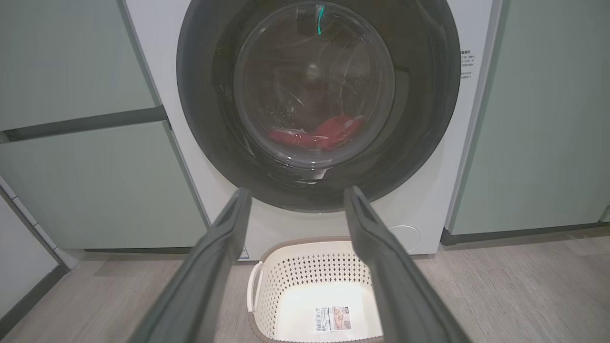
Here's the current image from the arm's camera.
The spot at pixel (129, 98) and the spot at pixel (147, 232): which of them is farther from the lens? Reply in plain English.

Ranking the spot at pixel (129, 98) and the spot at pixel (147, 232) by depth, the farther comes out as the spot at pixel (147, 232).

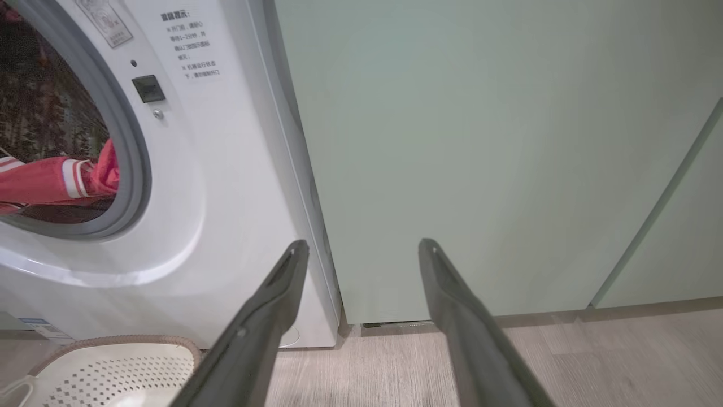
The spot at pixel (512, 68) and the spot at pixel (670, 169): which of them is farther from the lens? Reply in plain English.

Ranking the spot at pixel (512, 68) and the spot at pixel (670, 169) by depth, the farther comes out as the spot at pixel (670, 169).

